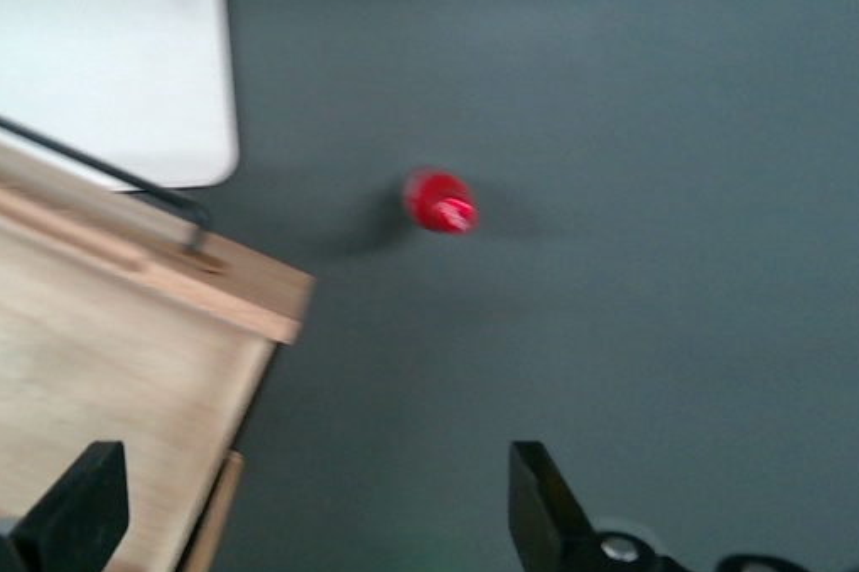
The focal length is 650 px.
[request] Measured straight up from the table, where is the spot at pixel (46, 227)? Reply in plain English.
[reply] Measured up from the table, the spot at pixel (46, 227) is at 346 millimetres.
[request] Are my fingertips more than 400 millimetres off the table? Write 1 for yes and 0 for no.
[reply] 1
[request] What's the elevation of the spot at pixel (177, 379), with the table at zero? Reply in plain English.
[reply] Measured up from the table, the spot at pixel (177, 379) is at 280 millimetres.
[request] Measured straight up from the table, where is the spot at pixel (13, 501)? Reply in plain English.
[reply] The spot at pixel (13, 501) is 282 millimetres above the table.
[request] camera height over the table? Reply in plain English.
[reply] The camera is 668 millimetres above the table.
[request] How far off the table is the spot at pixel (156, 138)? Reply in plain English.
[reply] Measured up from the table, the spot at pixel (156, 138) is at 0 millimetres.
